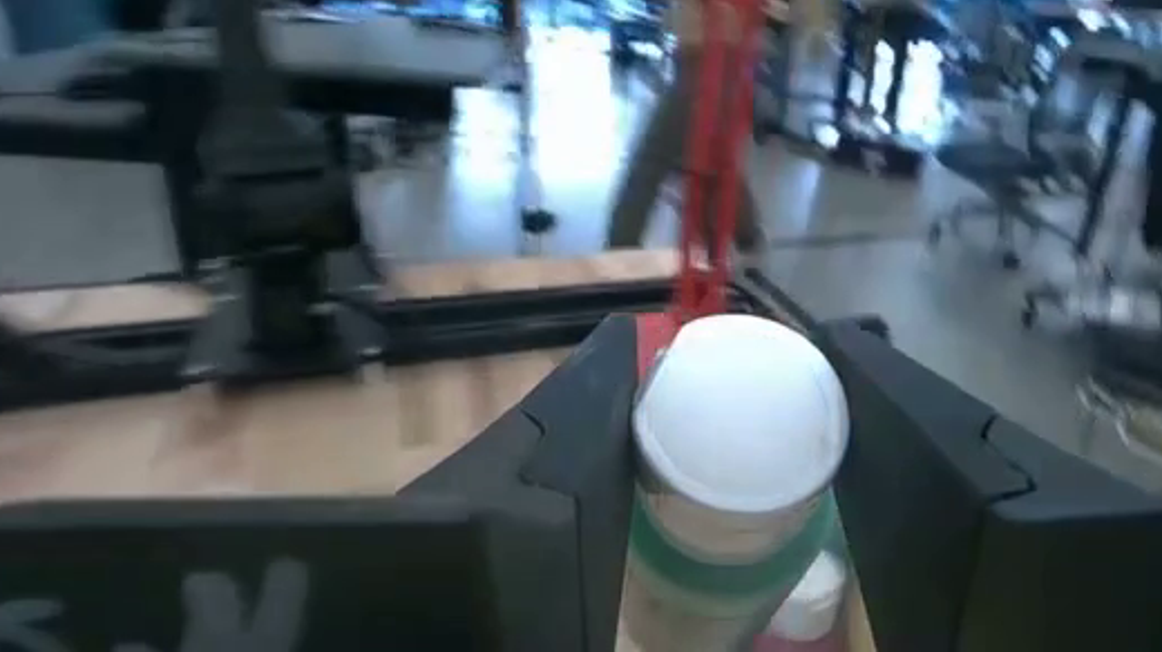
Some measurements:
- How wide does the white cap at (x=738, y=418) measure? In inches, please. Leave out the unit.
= 1.0
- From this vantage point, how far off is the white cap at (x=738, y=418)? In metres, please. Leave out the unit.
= 0.088
